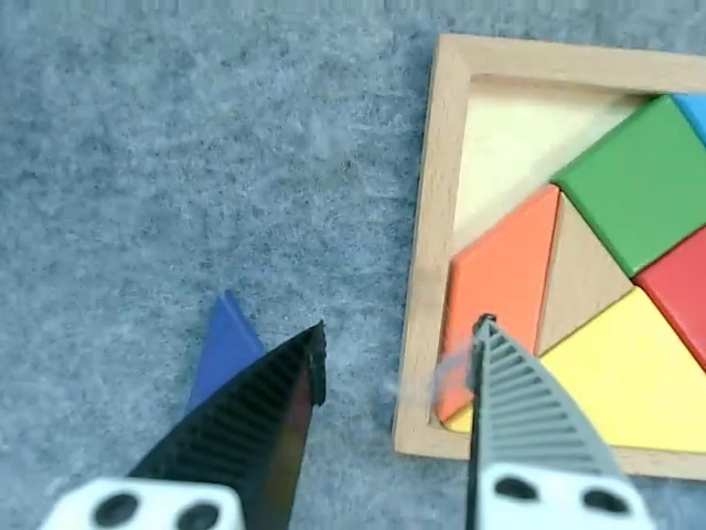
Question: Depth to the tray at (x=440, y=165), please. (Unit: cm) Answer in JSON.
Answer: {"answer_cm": 13.7}

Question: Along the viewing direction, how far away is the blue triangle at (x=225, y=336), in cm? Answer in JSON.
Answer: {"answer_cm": 14.7}

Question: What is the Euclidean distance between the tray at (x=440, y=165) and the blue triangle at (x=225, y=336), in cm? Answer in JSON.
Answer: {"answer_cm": 7.9}

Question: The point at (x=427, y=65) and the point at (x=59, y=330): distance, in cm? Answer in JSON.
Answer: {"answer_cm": 13.5}

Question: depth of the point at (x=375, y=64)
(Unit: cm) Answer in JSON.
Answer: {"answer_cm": 14.0}

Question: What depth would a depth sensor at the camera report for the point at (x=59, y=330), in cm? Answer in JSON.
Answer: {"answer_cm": 15.3}

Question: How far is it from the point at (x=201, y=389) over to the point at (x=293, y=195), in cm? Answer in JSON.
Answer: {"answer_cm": 6.5}

